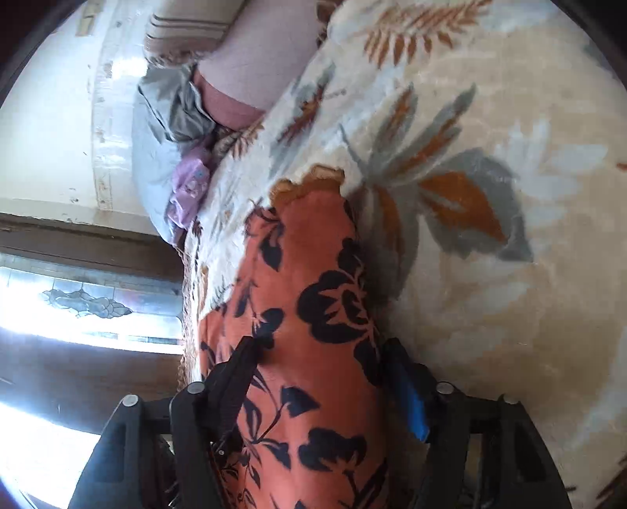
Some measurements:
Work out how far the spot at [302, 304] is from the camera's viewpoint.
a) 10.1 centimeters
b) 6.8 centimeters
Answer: a)
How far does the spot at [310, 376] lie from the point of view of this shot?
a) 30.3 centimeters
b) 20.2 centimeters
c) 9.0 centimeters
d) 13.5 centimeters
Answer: c)
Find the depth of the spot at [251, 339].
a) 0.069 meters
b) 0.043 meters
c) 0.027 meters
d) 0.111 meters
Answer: d)
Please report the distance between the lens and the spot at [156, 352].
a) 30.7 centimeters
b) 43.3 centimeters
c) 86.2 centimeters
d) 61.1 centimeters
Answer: c)
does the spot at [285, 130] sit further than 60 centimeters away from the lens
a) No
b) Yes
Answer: a)
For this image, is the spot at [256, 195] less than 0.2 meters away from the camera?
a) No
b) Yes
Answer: a)
